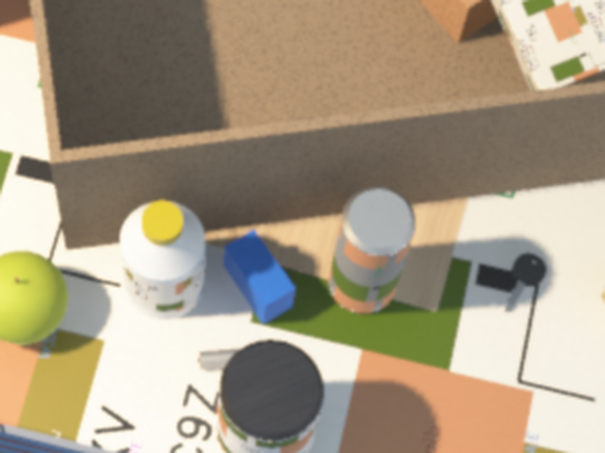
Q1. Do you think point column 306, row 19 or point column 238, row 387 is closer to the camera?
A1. Point column 238, row 387.

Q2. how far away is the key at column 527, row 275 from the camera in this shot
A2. 1.39 metres.

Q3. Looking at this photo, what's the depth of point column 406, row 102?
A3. 1.44 metres.

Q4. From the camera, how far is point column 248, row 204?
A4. 1.35 metres.

